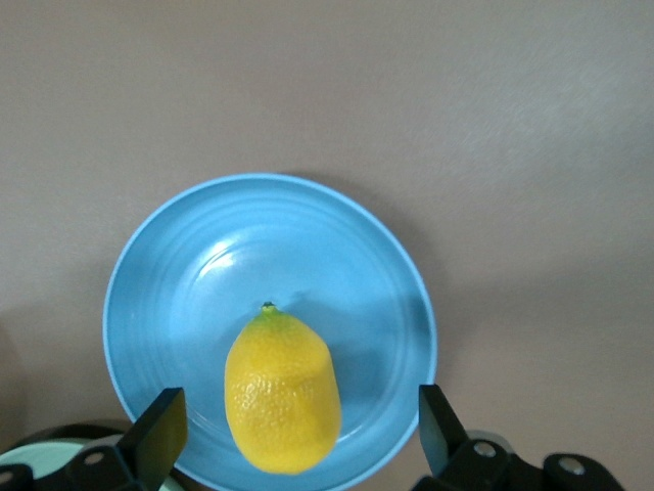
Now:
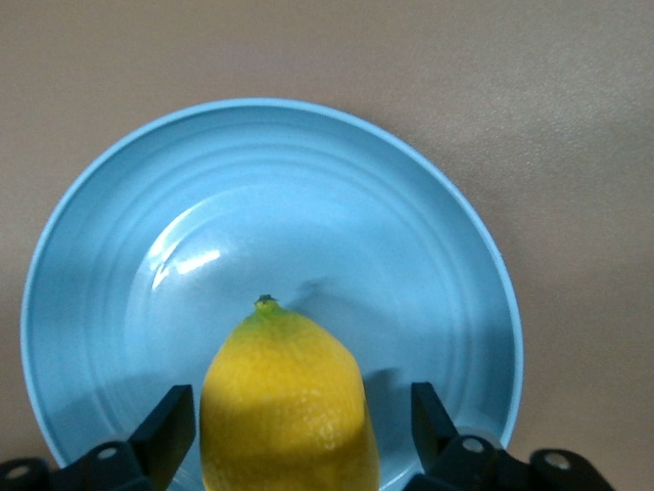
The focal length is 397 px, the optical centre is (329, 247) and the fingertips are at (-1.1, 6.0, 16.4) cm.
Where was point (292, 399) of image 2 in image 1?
[282, 368]
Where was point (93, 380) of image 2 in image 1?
[147, 340]
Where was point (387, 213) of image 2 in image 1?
[352, 247]
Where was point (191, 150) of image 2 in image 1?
[219, 201]
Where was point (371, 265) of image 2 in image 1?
[341, 281]
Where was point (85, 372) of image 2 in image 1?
[142, 335]
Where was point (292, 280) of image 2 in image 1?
[287, 290]
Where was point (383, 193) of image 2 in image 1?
[349, 234]
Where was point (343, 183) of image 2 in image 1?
[322, 225]
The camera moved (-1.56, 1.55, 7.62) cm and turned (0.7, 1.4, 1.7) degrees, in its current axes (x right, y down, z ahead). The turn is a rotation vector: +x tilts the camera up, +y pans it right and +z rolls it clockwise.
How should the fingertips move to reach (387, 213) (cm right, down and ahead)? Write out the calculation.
Match in image 1: (352, 247)
Lens distortion: small
Corrected for the turn = (352, 247) rotated by (-0.7, -1.4, -1.7) degrees = (342, 251)
Parallax in x = 342 − 387 = -45 px
Pixels from centre = 342 − 329 = 13 px
Depth = (focal length × move right − pixels from centre × move ahead) / parallax = (397 × (-1.56) − 13 × 7.62) / (-45) = (-619.32 − 99.06) / (-45) = -718.38 / (-45) = 16.0 cm
Right of the camera = (x − centre x) × depth / focal length = (387 − 329) × 16.0 / 397 = 2.3 cm
Down from the camera = (y − centre y) × depth / focal length = (213 − 247) × 16.0 / 397 = -1.4 cm
Offset = (right, down, depth) − fingertips = (2.3, -1.4, 16.0) − (-1.1, 6.0, 16.4) = (3.4, -7.4, -0.4) cm
Between the fingers? no
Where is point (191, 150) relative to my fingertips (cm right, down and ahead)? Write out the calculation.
Match in image 1: (219, 201)
Lens distortion: small
Corrected for the turn = (219, 201) rotated by (-0.7, -1.4, -1.7) degrees = (207, 209)
Parallax in y = 209 − 150 = 59 px
Pixels from centre = 209 − 247 = -38 px
Depth = (focal length × move down − pixels from centre × move ahead) / parallax = (397 × 1.55 − (-38) × 7.62) / 59 = (615.35 − (-289.56)) / 59 = 904.91 / 59 = 15.3 cm
Right of the camera = (x − centre x) × depth / focal length = (191 − 329) × 15.3 / 397 = -5.3 cm
Down from the camera = (y − centre y) × depth / focal length = (150 − 247) × 15.3 / 397 = -3.7 cm
Offset = (right, down, depth) − fingertips = (-5.3, -3.7, 15.3) − (-1.1, 6.0, 16.4) = (-4.2, -9.7, -1.1) cm
Between the fingers? no
